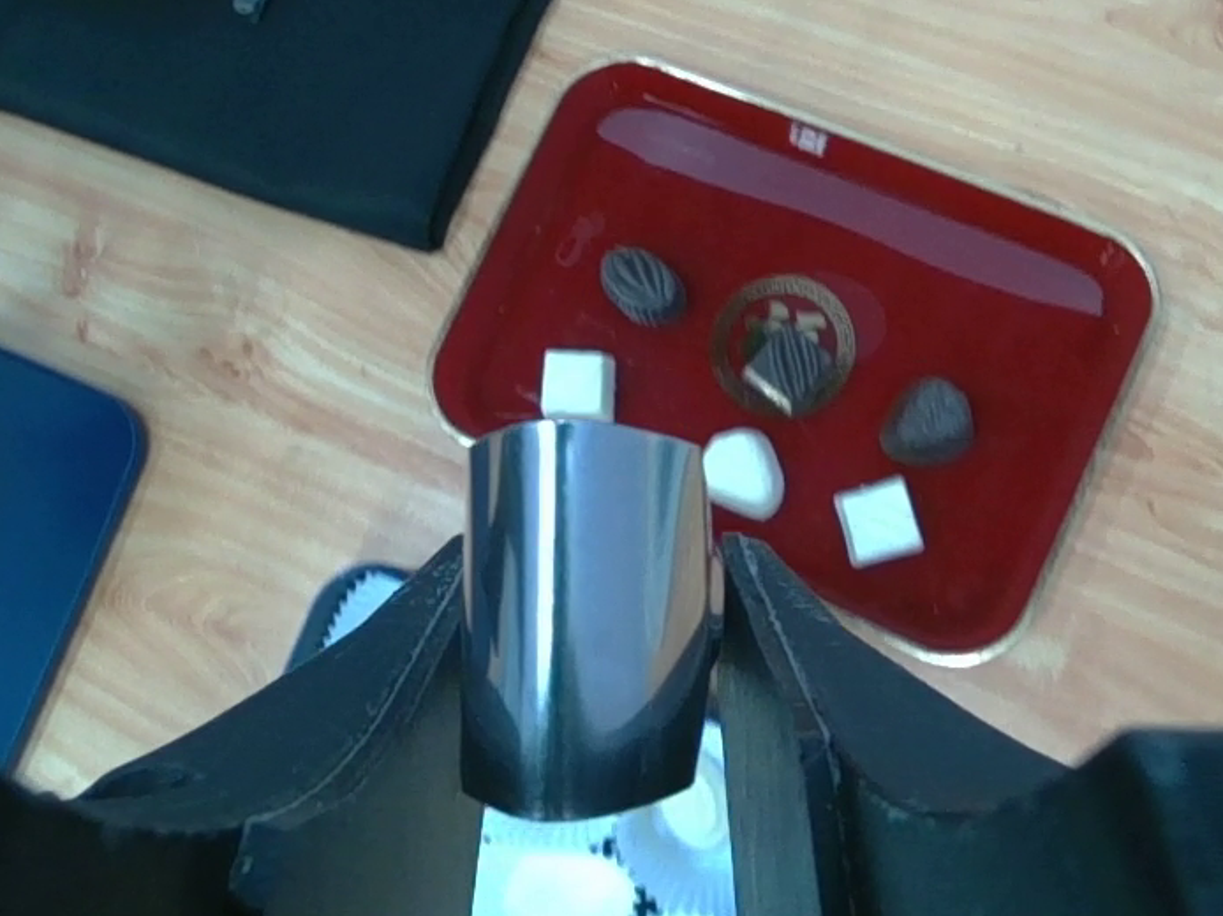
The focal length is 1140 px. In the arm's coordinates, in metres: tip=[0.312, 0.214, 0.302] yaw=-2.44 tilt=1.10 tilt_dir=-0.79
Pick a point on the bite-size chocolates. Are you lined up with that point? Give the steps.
Bite-size chocolates: pixel (742, 474)
Going straight down, the gripper lands at: (597, 559)
Offset right in the image ≈ 0.010 m
Offset up in the image ≈ 0.055 m
Image right, in the arm's axes = (cos(yaw), sin(yaw)) = (cos(-2.44), sin(-2.44)) = (-0.764, -0.645)
Image up, in the arm's axes = (-sin(yaw), cos(yaw)) = (0.645, -0.764)
Move = offset right · image right + offset up · image up = 0.010 · (-0.764, -0.645) + 0.055 · (0.645, -0.764) = (0.028, -0.048) m
Goal = tip + move = (0.312, 0.214) + (0.028, -0.048) = (0.340, 0.166) m
Length of the move = √(0.028² + (-0.048)²) = 0.056 m
Lined up (within 0.02 m)? 0.056 ≥ 0.02, so no
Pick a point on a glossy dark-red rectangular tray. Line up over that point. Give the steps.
Glossy dark-red rectangular tray: pixel (1052, 275)
Going straight down, the gripper lands at: (597, 559)
Offset right in the image ≈ 0.127 m
Offset up in the image ≈ 0.128 m
Image right, in the arm's axes = (cos(yaw), sin(yaw)) = (cos(-2.44), sin(-2.44)) = (-0.764, -0.645)
Image up, in the arm's axes = (-sin(yaw), cos(yaw)) = (0.645, -0.764)
Move = offset right · image right + offset up · image up = 0.127 · (-0.764, -0.645) + 0.128 · (0.645, -0.764) = (-0.014, -0.180) m
Goal = tip + move = (0.312, 0.214) + (-0.014, -0.180) = (0.298, 0.034) m
Length of the move = √((-0.014)² + (-0.180)²) = 0.181 m
Lined up already (within 0.02 m)? 0.181 ≥ 0.02, so no
